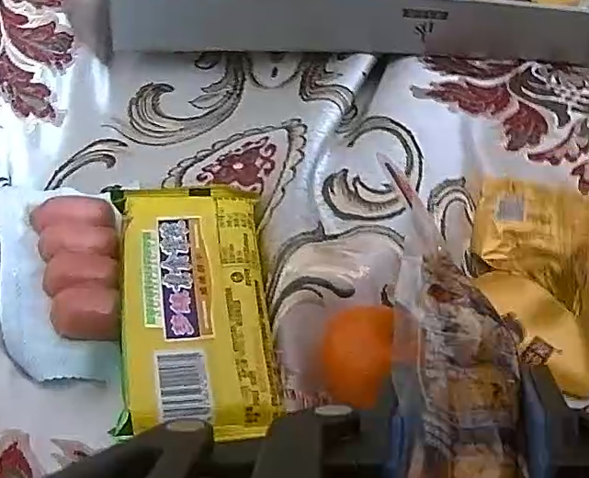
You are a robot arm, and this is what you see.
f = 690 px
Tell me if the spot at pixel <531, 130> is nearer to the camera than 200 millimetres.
No

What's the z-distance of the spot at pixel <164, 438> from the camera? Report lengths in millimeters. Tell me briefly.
Around 97 millimetres.

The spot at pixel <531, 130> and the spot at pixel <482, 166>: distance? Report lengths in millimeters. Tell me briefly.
Roughly 38 millimetres in a straight line.

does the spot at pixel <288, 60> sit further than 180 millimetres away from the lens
Yes

